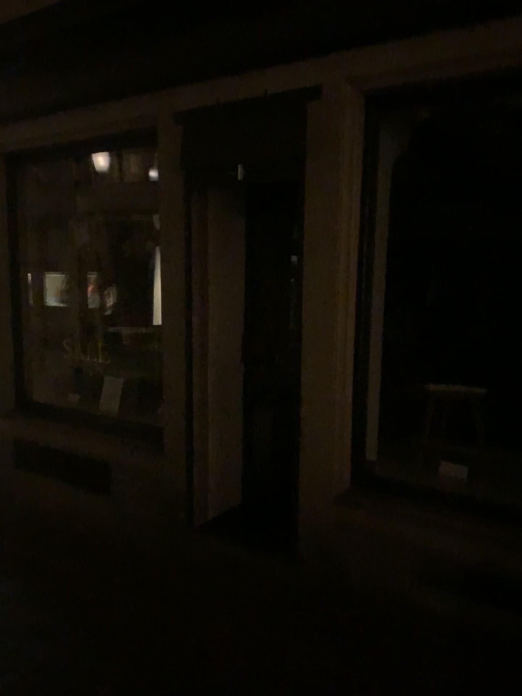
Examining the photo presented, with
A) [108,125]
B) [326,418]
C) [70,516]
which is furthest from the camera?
[70,516]

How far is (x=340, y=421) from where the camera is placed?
3.01 m

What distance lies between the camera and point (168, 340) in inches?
135

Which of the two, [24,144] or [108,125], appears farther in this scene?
[24,144]

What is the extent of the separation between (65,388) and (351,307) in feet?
9.23

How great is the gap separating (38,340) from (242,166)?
2.57 meters

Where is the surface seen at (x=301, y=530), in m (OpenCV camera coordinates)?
(0.23, 1.03, 3.14)

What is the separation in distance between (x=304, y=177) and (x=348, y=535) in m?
1.85

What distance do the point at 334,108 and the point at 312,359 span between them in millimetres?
1236

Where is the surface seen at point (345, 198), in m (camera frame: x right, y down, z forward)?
(0.42, -0.70, 2.84)

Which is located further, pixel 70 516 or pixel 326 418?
pixel 70 516

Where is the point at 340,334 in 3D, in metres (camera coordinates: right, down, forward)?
(0.41, -0.03, 2.93)

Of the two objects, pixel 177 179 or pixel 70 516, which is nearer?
pixel 177 179

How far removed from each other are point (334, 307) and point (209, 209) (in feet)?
3.84

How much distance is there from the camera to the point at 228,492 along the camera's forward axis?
398 centimetres

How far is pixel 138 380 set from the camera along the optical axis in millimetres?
4621

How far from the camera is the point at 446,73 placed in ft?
8.20

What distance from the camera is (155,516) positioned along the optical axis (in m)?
3.78

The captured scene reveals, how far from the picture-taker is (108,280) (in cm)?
468

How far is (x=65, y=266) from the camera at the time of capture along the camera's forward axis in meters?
4.64

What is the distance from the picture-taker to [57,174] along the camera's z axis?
4.42 metres

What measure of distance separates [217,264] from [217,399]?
88 cm

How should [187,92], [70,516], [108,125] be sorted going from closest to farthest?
[187,92], [108,125], [70,516]
